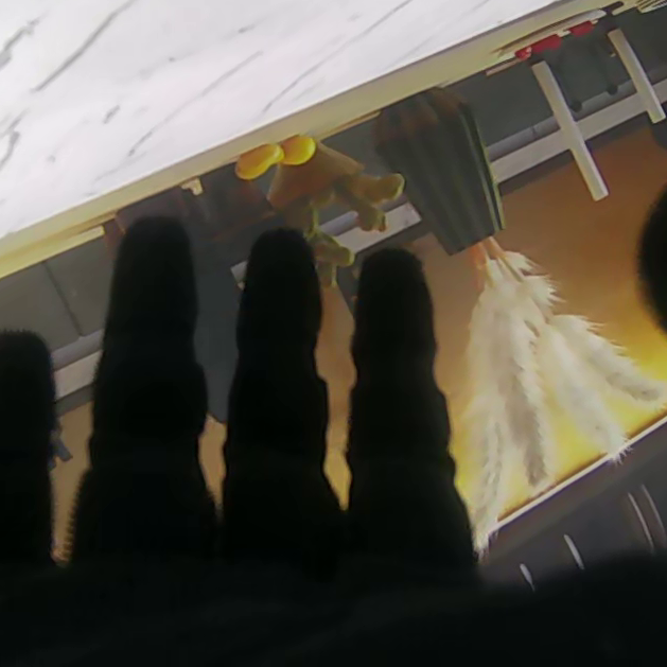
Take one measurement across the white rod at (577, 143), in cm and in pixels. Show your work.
Actual span ≈ 18.6 cm
Endpoints: (539, 63), (602, 197)
Span in the image = √((602 - 539)² + (197 - 63)²) = 148 px
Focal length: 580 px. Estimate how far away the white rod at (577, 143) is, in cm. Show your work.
Distance = focal length × actual span / span in the image = 580 × 18.6 / 148 = 72.9 cm
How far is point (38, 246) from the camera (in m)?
0.58
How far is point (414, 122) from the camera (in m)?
0.69
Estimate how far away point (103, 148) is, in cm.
28.6
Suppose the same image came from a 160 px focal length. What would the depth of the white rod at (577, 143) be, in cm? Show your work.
Distance = focal length × actual span / span in the image = 160 × 18.6 / 148 = 20.1 cm
